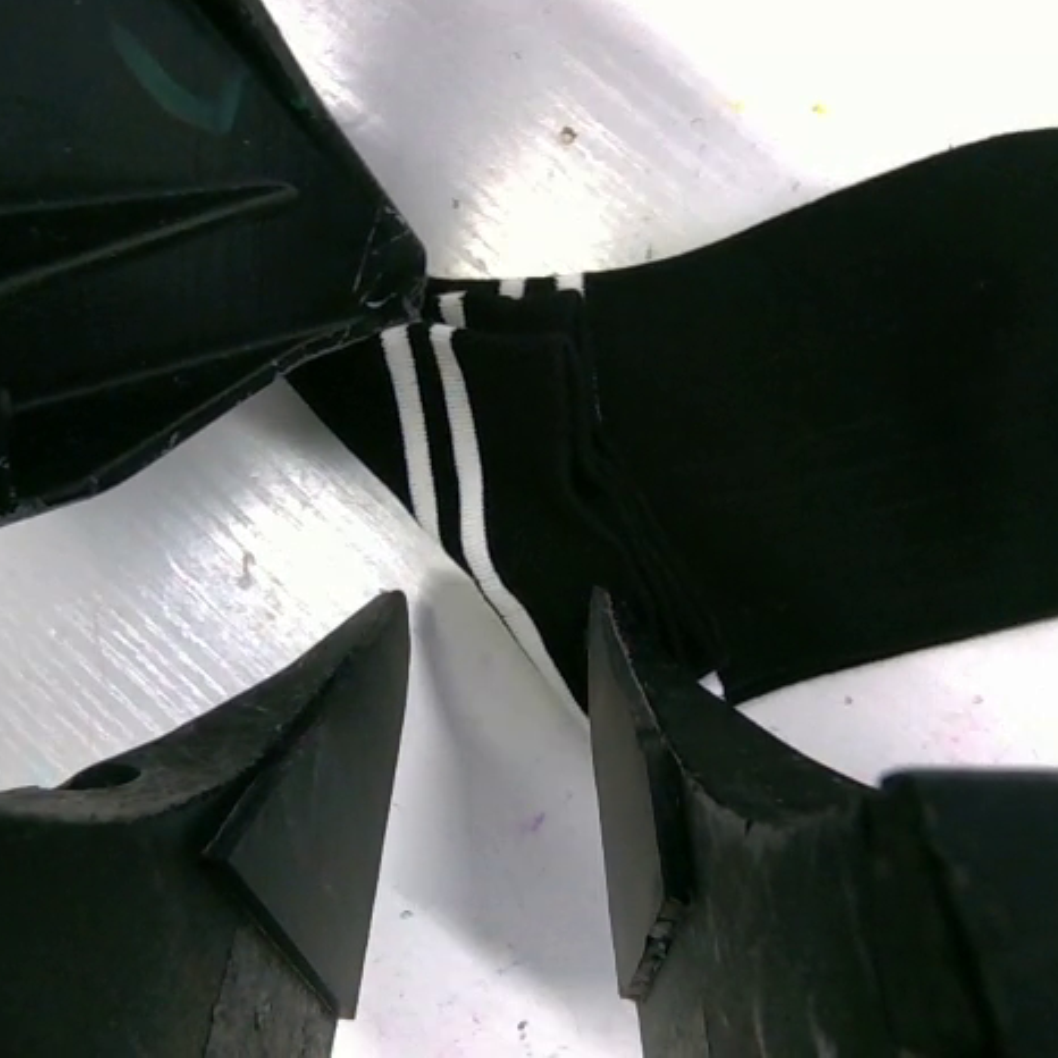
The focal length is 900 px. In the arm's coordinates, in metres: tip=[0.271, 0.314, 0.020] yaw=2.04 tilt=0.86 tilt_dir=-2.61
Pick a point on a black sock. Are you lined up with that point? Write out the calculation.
Black sock: at (918, 400)
Where the gripper would land if lowered vertically: (499, 615)
Offset right in the image ≈ 0.071 m
Offset up in the image ≈ 0.037 m
Image right, in the arm's axes = (cos(yaw), sin(yaw)) = (cos(2.04), sin(2.04)) = (-0.452, 0.892)
Image up, in the arm's axes = (-sin(yaw), cos(yaw)) = (-0.892, -0.452)
Move = offset right · image right + offset up · image up = 0.071 · (-0.452, 0.892) + 0.037 · (-0.892, -0.452) = (-0.065, 0.047) m
Target = tip + move = (0.271, 0.314) + (-0.065, 0.047) = (0.206, 0.361) m
Distance to move = √((-0.065)² + 0.047²) = 0.080 m
Lined up (within 0.02 m)? 0.080 ≥ 0.02, so no
